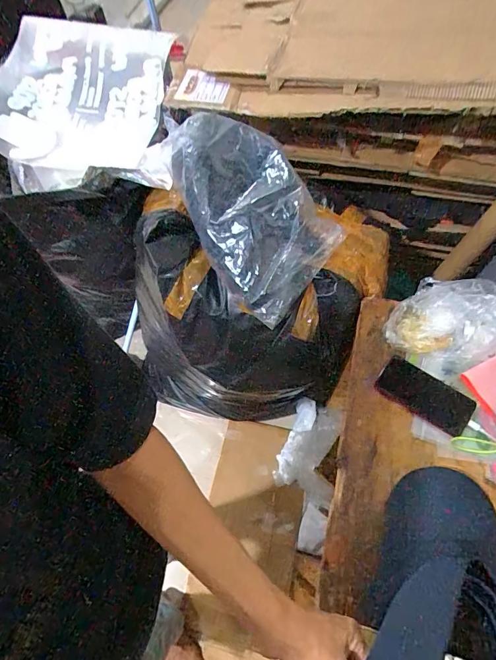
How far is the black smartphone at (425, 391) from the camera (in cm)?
64.8
